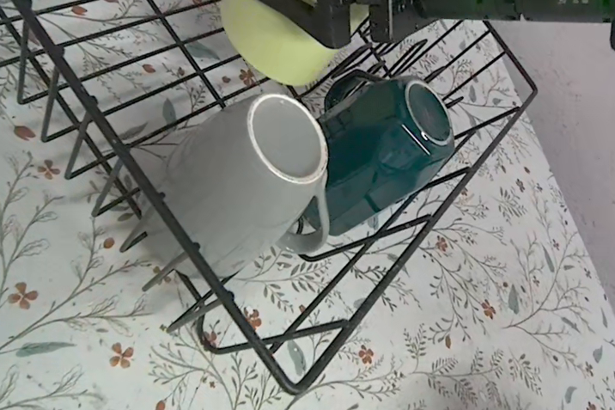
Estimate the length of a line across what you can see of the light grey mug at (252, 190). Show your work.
Actual size ≈ 9.0 cm
Opposite edges: (187, 233), (325, 143)
Size in pixels = √((325 - 187)² + (233 - 143)²) = 165 px
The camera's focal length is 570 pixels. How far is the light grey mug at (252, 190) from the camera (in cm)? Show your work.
Depth = focal length · actual size / size in pixels = 570 · 9.0 / 165 = 31.1 cm
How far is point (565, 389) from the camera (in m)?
0.590
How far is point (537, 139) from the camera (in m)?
0.812
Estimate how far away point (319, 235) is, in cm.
37.9
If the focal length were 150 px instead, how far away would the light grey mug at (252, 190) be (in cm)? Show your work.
Depth = focal length · actual size / size in pixels = 150 · 9.0 / 165 = 8.2 cm
